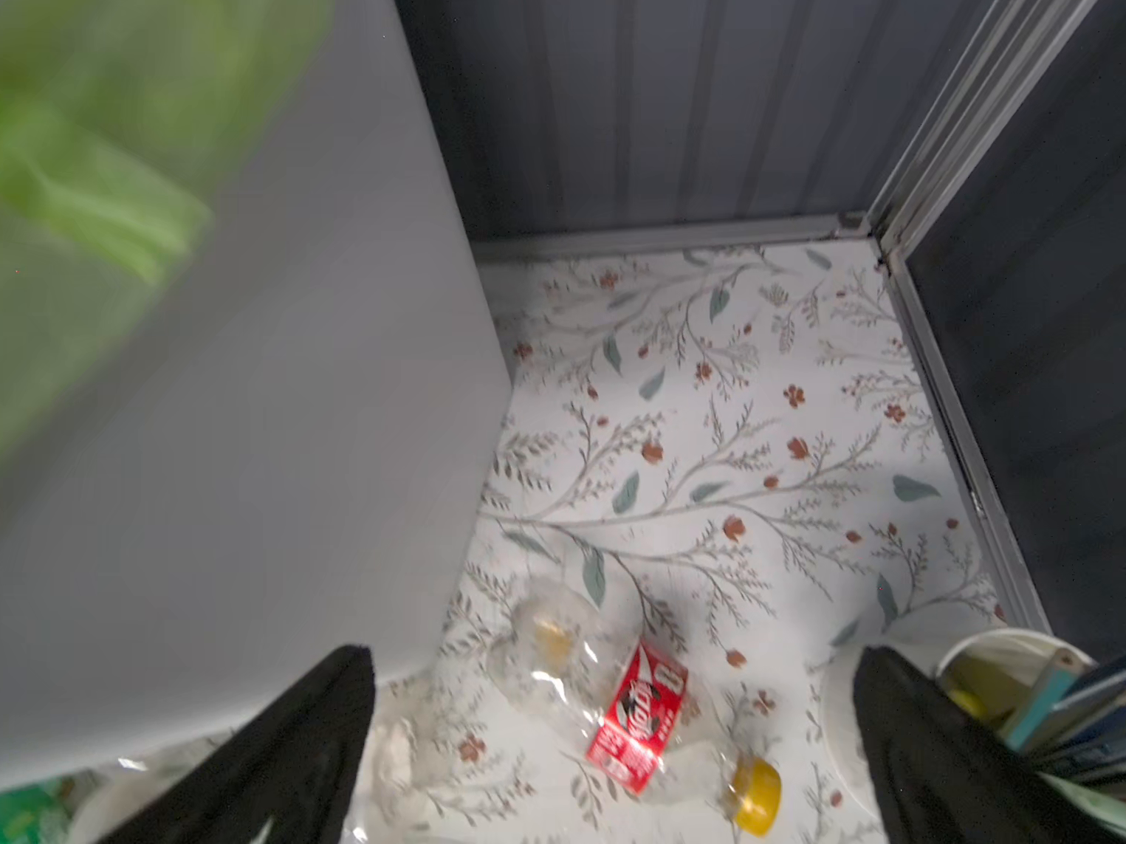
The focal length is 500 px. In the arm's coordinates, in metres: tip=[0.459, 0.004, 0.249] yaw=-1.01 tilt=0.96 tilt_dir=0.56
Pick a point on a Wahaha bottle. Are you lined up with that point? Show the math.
Wahaha bottle: at (579, 673)
Spot straight below the gripper: (607, 673)
Offset right in the image ≈ -0.017 m
Offset up in the image ≈ 0.000 m
Image right, in the arm's axes = (cos(yaw), sin(yaw)) = (cos(-1.01), sin(-1.01)) = (0.532, -0.847)
Image up, in the arm's axes = (-sin(yaw), cos(yaw)) = (0.847, 0.532)
Move = offset right × image right + offset up × image up = -0.017 × (0.532, -0.847) + 0.000 × (0.847, 0.532) = (-0.009, 0.014) m
Goal = tip + move = (0.459, 0.004) + (-0.009, 0.014) = (0.450, 0.018) m
Distance to move = √((-0.009)² + 0.014²) = 0.017 m
Lined up (within 0.02 m)? 0.017 < 0.02, so yes
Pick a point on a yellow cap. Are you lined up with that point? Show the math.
Yellow cap: at (756, 777)
Spot straight below the gripper: (607, 673)
Offset right in the image ≈ 0.074 m
Offset up in the image ≈ -0.043 m
Image right, in the arm's axes = (cos(yaw), sin(yaw)) = (cos(-1.01), sin(-1.01)) = (0.532, -0.847)
Image up, in the arm's axes = (-sin(yaw), cos(yaw)) = (0.847, 0.532)
Move = offset right × image right + offset up × image up = 0.074 × (0.532, -0.847) + (-0.043) × (0.847, 0.532) = (0.003, -0.086) m
Goal = tip + move = (0.459, 0.004) + (0.003, -0.086) = (0.462, -0.082) m
Distance to move = √(0.003² + (-0.086)²) = 0.086 m
Lined up (within 0.02 m)? 0.086 ≥ 0.02, so no
